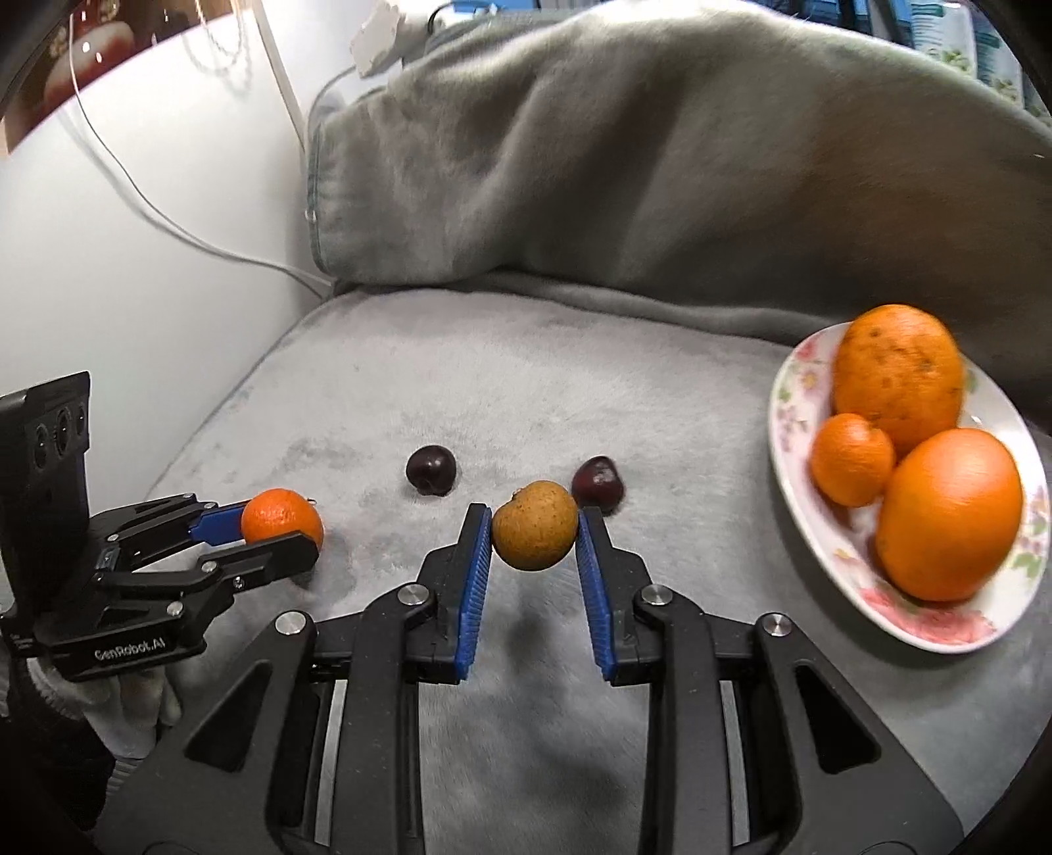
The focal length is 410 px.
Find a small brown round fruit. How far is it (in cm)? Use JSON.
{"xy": [534, 529], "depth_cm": 10.8}
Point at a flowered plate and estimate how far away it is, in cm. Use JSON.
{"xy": [838, 535], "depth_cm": 11.4}
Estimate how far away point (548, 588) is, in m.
0.15
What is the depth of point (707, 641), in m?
0.06
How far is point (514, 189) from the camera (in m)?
0.23
